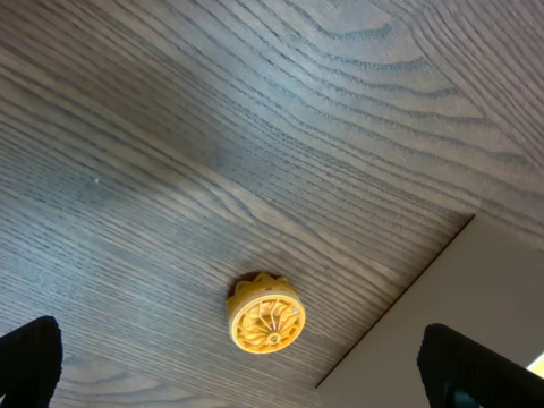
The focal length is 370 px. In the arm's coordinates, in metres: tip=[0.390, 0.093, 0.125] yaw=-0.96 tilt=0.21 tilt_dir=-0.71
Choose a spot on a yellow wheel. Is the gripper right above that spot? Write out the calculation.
Yellow wheel: pixel (265, 305)
Spot straight below the gripper: (196, 174)
Gap right in the picture: about 0.040 m
Gap up in the picture: about -0.083 m
Picture right, in the arm's axes = (cos(yaw), sin(yaw)) = (cos(-0.96), sin(-0.96)) = (0.574, -0.819)
Picture up, in the arm's axes = (-sin(yaw), cos(yaw)) = (0.819, 0.574)
Move = gap right * picture right + gap up * picture up = 0.040 * (0.574, -0.819) + (-0.083) * (0.819, 0.574) = (-0.045, -0.080) m
New position = tip + move = (0.390, 0.093) + (-0.045, -0.080) = (0.345, 0.013) m
Length of the move = sqrt((-0.045)^2 + (-0.080)^2) = 0.092 m
Lined up (within 0.02 m)? 0.092 >= 0.02, so no
